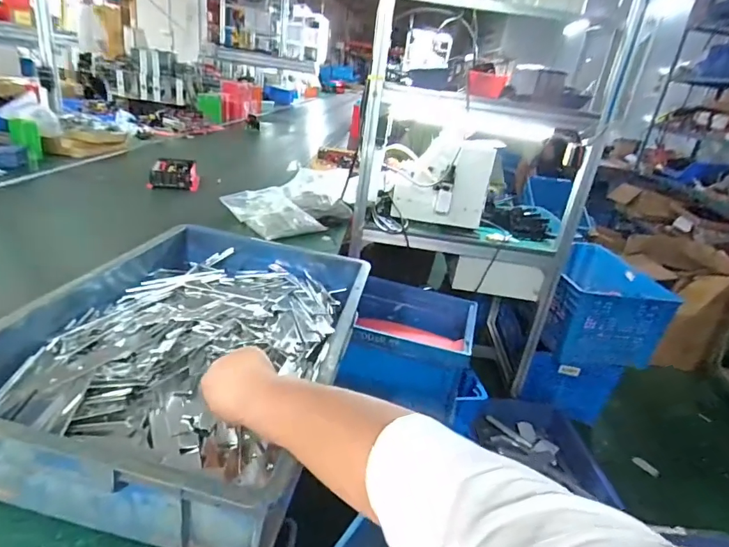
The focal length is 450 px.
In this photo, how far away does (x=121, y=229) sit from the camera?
1.36m

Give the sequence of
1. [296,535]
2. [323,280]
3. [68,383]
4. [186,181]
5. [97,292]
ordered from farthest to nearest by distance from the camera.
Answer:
1. [186,181]
2. [296,535]
3. [323,280]
4. [97,292]
5. [68,383]

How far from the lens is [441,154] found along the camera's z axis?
1.67 m

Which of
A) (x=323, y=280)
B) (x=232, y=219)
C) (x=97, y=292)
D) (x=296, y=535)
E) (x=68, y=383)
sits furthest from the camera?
(x=232, y=219)

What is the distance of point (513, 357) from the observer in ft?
6.67

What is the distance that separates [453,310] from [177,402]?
1061mm

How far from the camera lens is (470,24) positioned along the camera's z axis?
1.58 m

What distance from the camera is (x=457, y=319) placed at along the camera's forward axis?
1.53 meters

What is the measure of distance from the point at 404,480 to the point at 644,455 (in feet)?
5.76

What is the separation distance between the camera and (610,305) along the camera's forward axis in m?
1.60

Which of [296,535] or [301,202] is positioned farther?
[301,202]

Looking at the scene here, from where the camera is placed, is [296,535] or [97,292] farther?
[296,535]

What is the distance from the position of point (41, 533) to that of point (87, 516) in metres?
0.05

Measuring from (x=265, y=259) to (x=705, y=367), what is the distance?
1961mm

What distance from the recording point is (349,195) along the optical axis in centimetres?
160.4

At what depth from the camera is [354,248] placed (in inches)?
65.98

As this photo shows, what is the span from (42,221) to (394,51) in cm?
131.7

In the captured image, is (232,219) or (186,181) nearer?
(232,219)

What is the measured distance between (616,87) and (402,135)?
1.03 meters

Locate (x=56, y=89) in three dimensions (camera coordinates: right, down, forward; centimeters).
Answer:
(-139.7, -83.6, 203.8)

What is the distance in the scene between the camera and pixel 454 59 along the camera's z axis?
5.261ft

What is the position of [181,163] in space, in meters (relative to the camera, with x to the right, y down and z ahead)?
(-0.735, -0.444, 1.809)

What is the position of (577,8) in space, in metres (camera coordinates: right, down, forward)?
(0.642, -0.799, 1.358)
